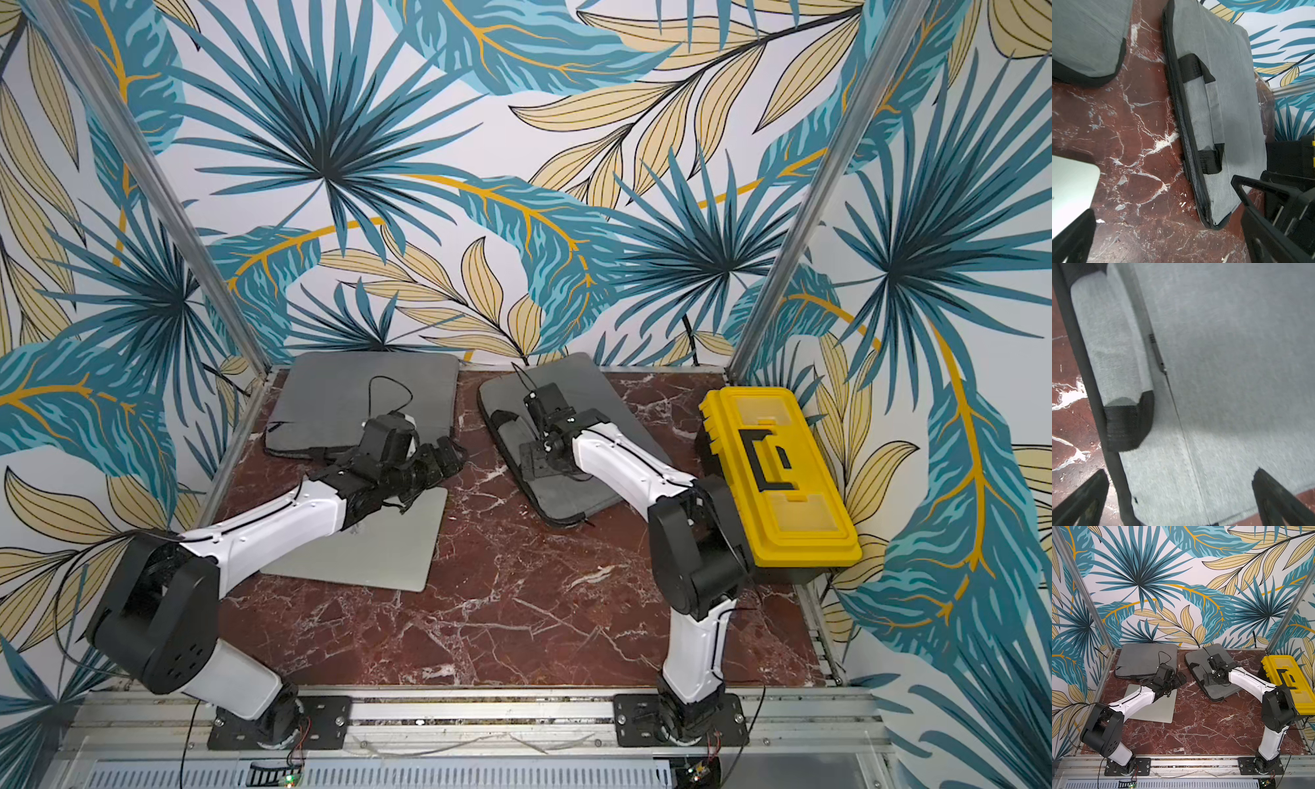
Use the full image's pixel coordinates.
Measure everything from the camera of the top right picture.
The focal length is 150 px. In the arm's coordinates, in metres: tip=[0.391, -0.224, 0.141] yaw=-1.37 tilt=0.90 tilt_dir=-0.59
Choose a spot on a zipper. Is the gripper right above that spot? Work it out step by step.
Zipper: at (1188, 147)
Spot straight below the gripper: (1103, 182)
Offset right in the picture: about 0.123 m
Offset up in the picture: about 0.040 m
Picture right, in the arm's axes = (cos(yaw), sin(yaw)) = (cos(-1.37), sin(-1.37)) = (0.199, -0.980)
Picture up, in the arm's axes = (-sin(yaw), cos(yaw)) = (0.980, 0.199)
Move = offset right * picture right + offset up * picture up = 0.123 * (0.199, -0.980) + 0.040 * (0.980, 0.199) = (0.064, -0.113) m
Target = tip + move = (0.391, -0.224) + (0.064, -0.113) = (0.455, -0.337) m
Distance to move = sqrt(0.064^2 + (-0.113)^2) = 0.130 m
Lined up (within 0.02 m)? 0.130 >= 0.02, so no
